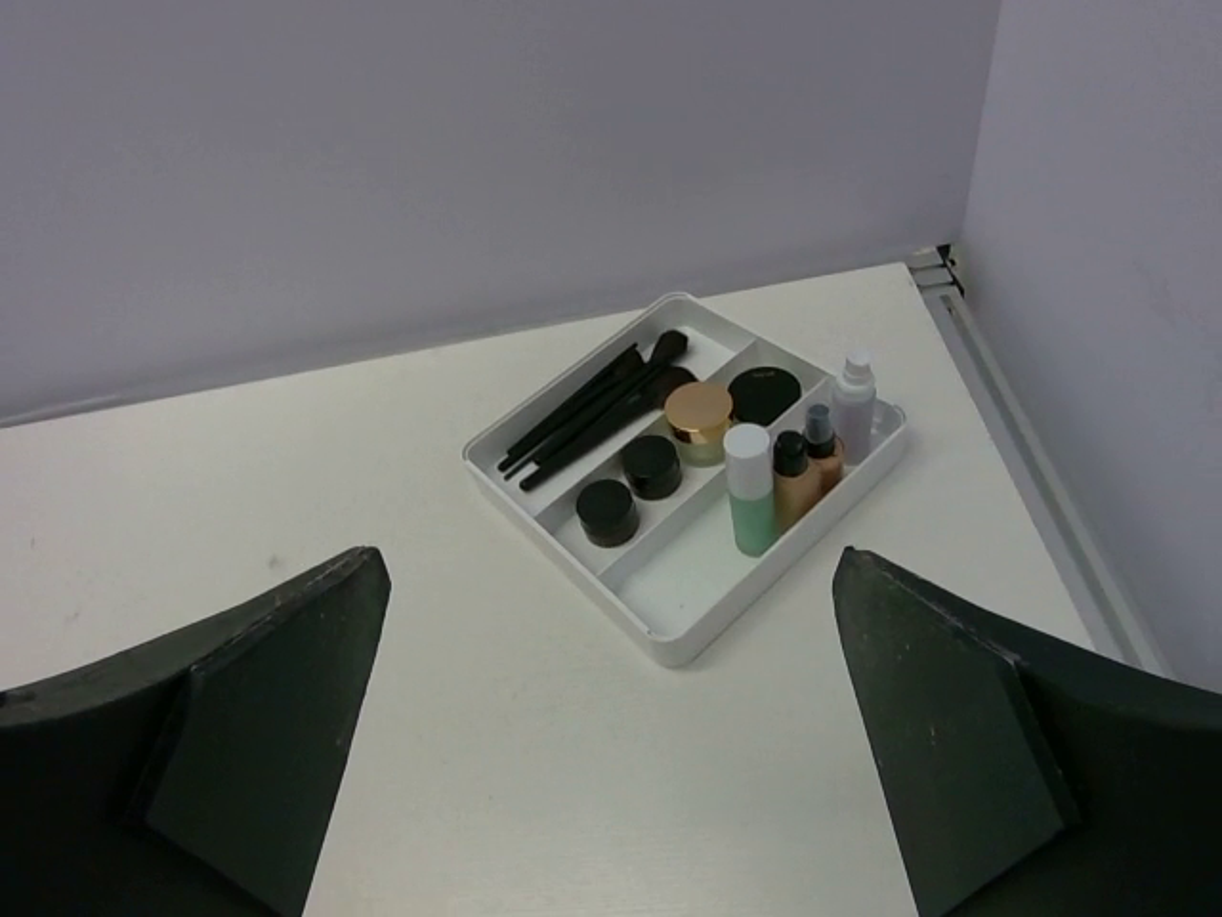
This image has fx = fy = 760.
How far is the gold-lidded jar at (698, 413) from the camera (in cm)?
63.0
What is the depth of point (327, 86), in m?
0.626
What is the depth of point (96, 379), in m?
0.875
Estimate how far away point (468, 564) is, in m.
0.616
